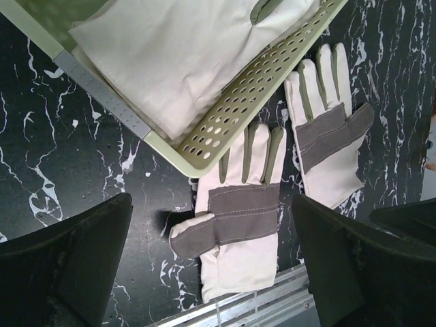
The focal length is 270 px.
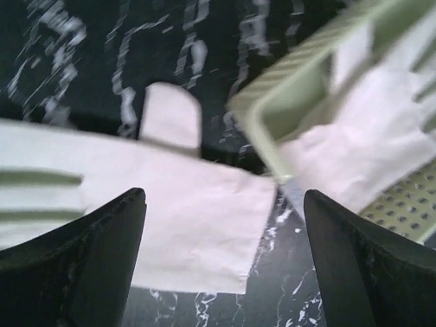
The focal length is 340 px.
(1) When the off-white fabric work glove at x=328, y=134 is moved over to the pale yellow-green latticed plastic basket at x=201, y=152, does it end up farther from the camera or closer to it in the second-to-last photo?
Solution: Closer
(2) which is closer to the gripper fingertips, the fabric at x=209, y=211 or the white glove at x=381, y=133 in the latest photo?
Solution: The fabric
